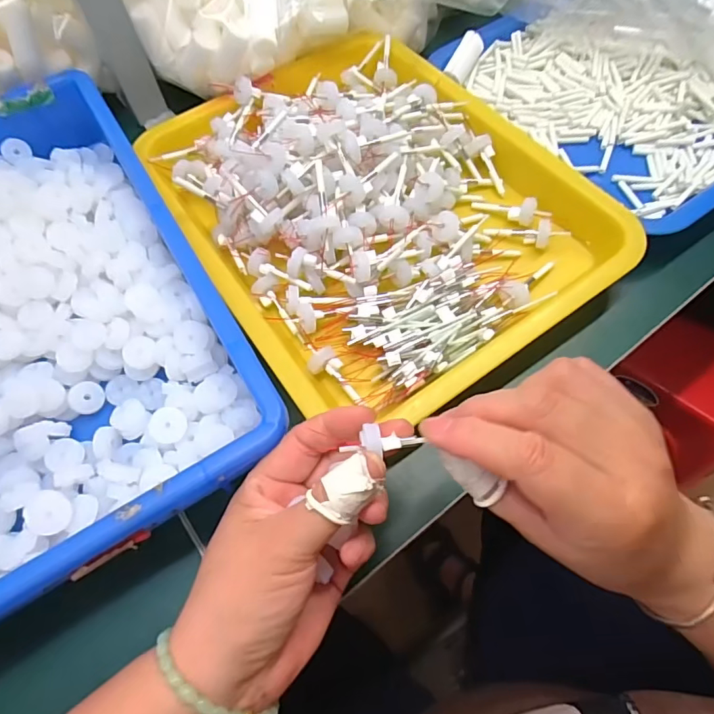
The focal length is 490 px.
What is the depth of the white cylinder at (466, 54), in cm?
43.3
